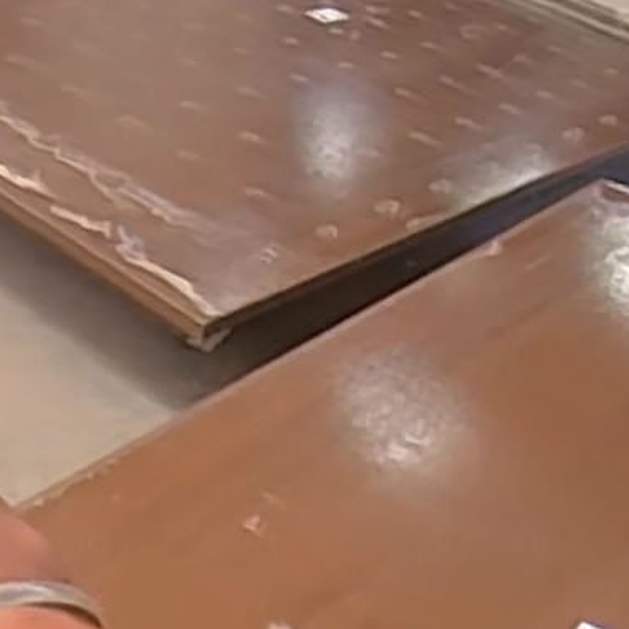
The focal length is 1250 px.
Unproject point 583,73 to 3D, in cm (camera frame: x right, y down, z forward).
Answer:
(36.9, -33.2, 170.3)

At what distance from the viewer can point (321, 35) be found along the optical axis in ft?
5.461

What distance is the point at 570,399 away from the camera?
36.55 inches

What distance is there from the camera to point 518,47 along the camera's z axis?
1.762 meters

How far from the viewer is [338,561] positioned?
0.764 meters

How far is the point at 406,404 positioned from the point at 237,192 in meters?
0.414

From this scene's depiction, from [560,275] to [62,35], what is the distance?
0.720m

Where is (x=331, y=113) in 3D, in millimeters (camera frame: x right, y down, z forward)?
(20, -235, 1445)

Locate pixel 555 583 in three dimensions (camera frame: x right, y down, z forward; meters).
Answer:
(0.143, 0.159, 0.756)

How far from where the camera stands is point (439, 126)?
1.488m

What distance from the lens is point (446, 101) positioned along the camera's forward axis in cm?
156.3

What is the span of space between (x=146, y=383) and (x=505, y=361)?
0.362m

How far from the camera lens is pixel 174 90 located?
1.404m

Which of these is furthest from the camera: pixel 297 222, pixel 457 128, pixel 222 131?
pixel 457 128

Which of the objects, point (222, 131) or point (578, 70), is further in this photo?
point (578, 70)

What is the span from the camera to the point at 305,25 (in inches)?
66.27

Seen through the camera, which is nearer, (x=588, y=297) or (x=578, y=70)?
(x=588, y=297)

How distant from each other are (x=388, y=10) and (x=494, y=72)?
207 millimetres

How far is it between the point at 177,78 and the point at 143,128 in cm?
12.5

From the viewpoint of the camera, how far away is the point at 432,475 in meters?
0.843

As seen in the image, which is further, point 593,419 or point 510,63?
point 510,63

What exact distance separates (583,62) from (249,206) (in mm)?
733

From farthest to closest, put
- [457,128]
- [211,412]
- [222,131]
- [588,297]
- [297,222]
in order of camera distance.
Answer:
1. [457,128]
2. [222,131]
3. [297,222]
4. [588,297]
5. [211,412]
